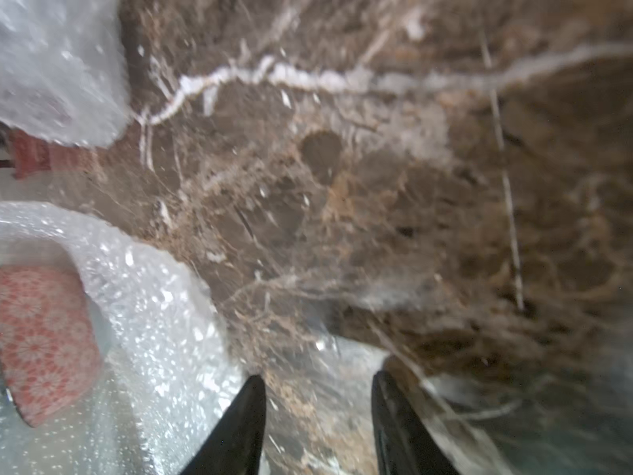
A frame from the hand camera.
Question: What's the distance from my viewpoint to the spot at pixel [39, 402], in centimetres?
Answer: 20 centimetres from the camera.

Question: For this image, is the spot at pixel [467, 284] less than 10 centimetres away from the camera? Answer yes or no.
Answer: yes

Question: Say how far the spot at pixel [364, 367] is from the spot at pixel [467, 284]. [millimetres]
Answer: About 49 millimetres apart.

